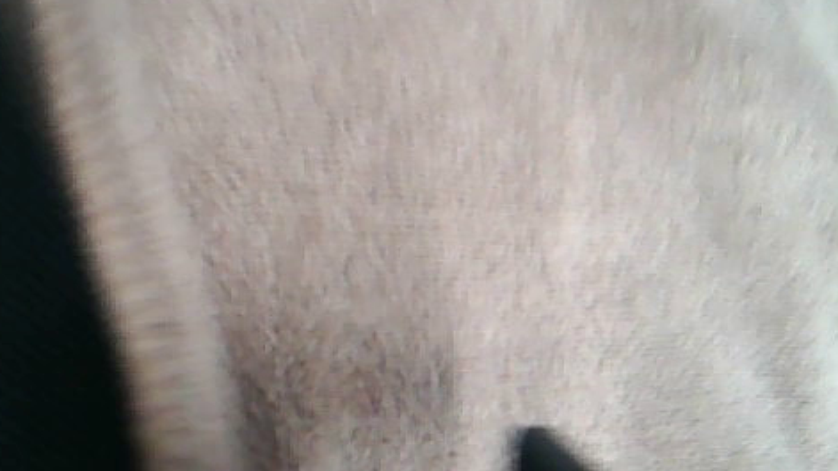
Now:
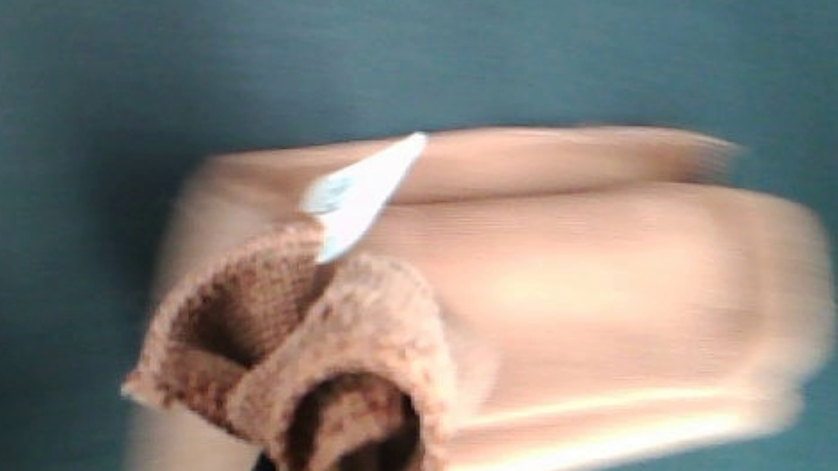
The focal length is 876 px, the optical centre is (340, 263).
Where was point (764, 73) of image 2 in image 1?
out of view
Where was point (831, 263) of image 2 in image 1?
out of view
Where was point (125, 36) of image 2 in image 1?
out of view
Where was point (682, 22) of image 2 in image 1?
out of view
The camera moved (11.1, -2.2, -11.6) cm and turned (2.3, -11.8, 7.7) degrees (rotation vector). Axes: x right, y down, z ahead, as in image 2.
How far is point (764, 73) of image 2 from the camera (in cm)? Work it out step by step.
In image 1: out of view, so can't triangulate
Depth by eye ≈ 33.6 cm
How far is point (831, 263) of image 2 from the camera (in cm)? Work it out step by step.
In image 1: out of view, so can't triangulate
Depth by eye ≈ 34.3 cm
